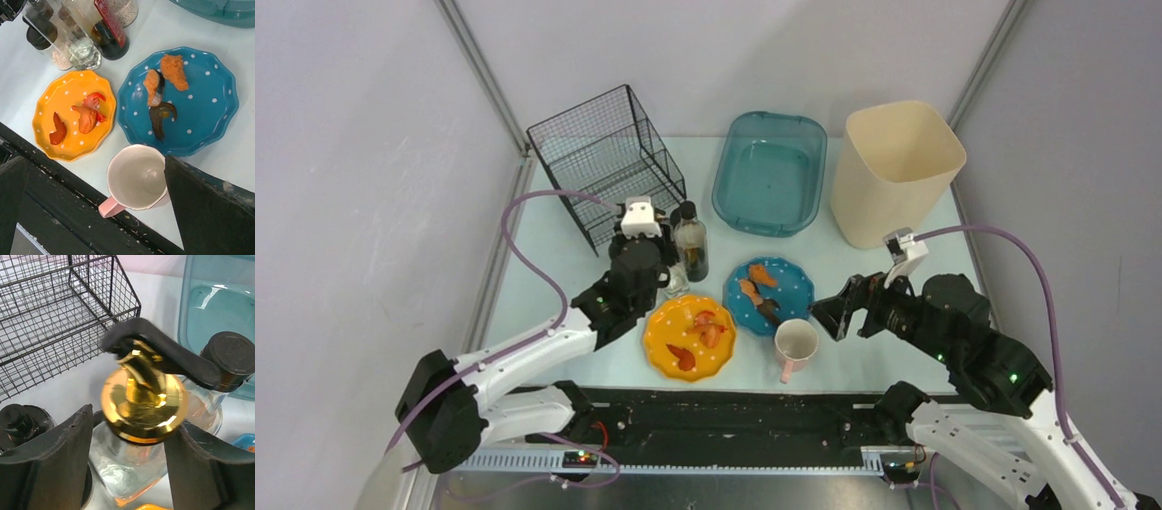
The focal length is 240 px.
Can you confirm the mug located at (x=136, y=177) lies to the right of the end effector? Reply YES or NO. YES
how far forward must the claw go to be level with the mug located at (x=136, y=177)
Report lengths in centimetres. 10.6
